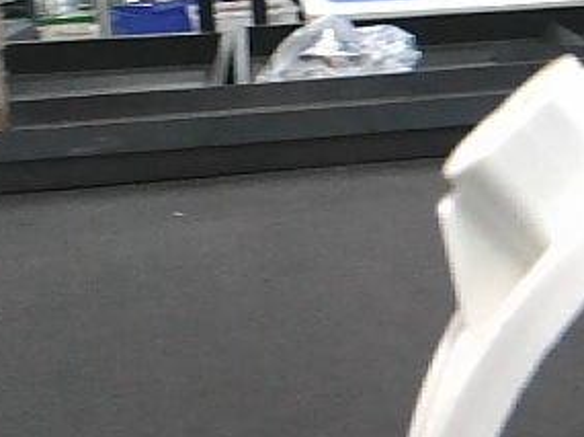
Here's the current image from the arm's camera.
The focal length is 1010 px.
Query: What's the range from the camera to the blocky lug at (521, 195)?
Result: The distance from the camera to the blocky lug at (521, 195) is 9.8 centimeters.
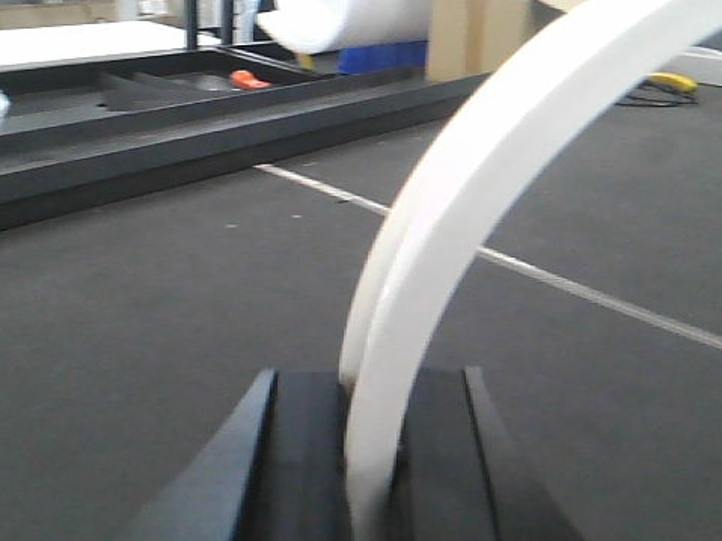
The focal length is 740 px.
Query: What's the range from the camera to the spot at (116, 416)?
Result: The distance from the camera to the spot at (116, 416) is 65.6 centimeters.
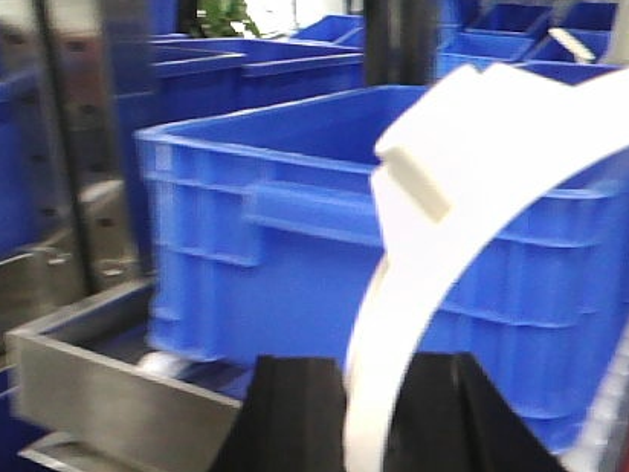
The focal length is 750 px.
Query: What's the range from the camera to the spot at (304, 416)?
Result: The distance from the camera to the spot at (304, 416) is 10.0 centimeters.
